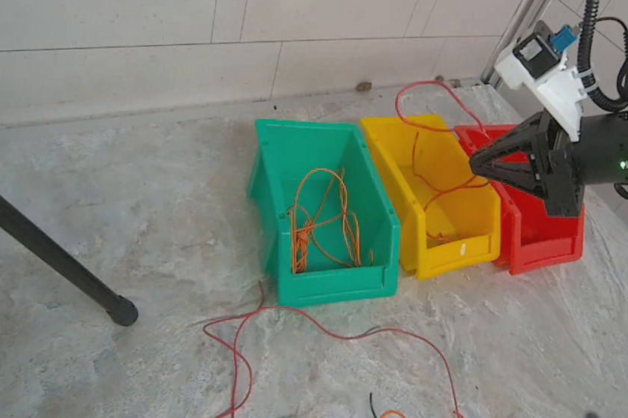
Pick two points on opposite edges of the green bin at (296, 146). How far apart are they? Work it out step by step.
Actual span ≈ 18.3 cm
Opposite edges: (312, 123), (335, 301)
Span in the image = √((335 − 312)² + (301 − 123)²) = 179 px
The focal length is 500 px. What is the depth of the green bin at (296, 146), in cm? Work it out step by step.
Depth = focal length × actual span / span in the image = 500 × 18.3 / 179 = 51.1 cm
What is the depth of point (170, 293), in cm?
44.2
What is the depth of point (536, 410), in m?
0.49
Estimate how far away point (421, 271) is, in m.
0.52
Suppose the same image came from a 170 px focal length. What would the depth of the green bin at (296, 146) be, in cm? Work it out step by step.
Depth = focal length × actual span / span in the image = 170 × 18.3 / 179 = 17.4 cm
